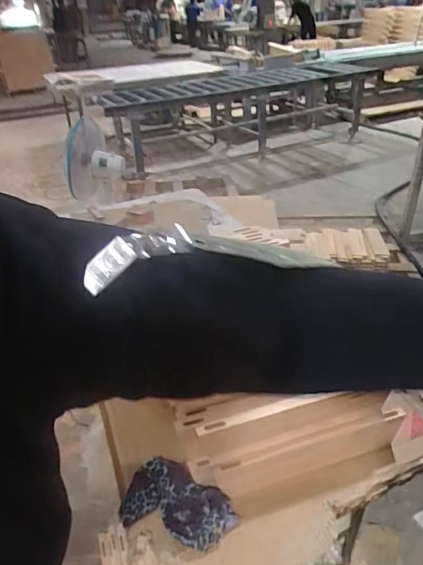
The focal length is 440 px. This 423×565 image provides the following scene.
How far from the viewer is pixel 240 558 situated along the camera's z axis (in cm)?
68.5

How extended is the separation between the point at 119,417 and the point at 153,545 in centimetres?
29.4

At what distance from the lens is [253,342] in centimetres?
21.3

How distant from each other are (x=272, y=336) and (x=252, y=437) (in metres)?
0.58

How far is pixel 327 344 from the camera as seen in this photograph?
0.741 feet

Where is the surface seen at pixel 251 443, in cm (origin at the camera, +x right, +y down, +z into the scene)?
(6.7, 27.0, 74.5)

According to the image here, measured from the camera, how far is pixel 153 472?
2.551ft

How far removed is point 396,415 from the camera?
80.9 centimetres

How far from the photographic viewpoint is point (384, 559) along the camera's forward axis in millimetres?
1358

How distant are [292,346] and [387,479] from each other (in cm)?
71.7

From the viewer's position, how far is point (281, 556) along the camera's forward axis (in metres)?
0.69

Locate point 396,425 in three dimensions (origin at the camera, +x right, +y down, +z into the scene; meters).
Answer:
(0.343, 0.266, 0.824)

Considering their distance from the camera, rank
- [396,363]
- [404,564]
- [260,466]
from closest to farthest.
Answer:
[396,363] < [260,466] < [404,564]

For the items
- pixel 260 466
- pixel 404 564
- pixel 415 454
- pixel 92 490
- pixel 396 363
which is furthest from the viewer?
pixel 92 490

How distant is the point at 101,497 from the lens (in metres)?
1.55

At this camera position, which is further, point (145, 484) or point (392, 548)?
point (392, 548)

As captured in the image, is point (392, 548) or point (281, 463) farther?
point (392, 548)

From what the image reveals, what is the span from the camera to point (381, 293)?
238 millimetres

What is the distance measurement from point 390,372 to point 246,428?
21.61 inches

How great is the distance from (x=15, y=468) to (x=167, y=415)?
2.408 ft

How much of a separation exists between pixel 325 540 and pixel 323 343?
62.8 centimetres

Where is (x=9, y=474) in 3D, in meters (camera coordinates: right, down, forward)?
(-0.108, 0.103, 0.238)

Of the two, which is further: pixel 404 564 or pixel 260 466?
pixel 404 564
